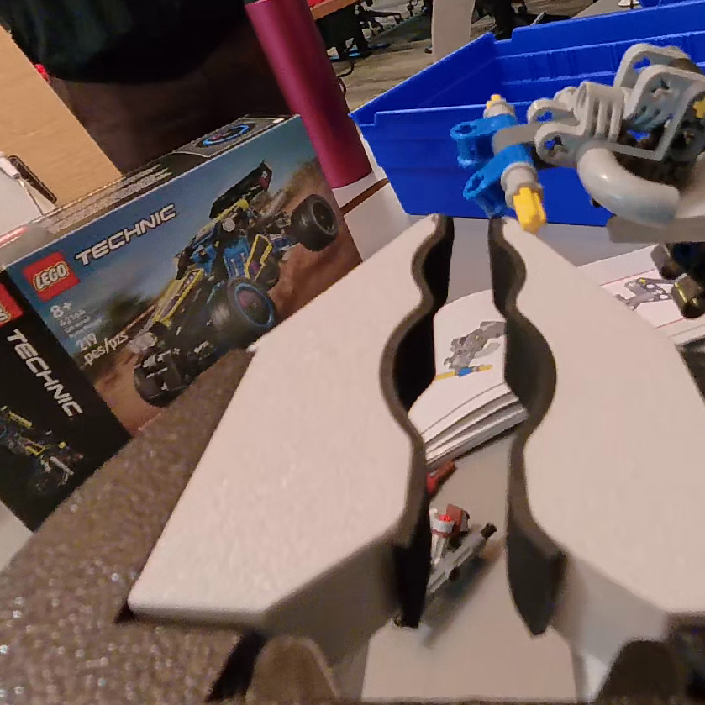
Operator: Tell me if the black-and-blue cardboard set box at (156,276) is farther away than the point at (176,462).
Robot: Yep
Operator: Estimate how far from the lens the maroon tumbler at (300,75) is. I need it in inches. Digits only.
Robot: 27.0
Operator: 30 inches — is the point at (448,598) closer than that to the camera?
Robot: Yep
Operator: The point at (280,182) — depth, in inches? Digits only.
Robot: 17.6
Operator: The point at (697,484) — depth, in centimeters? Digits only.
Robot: 7.2
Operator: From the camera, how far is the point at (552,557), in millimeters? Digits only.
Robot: 69
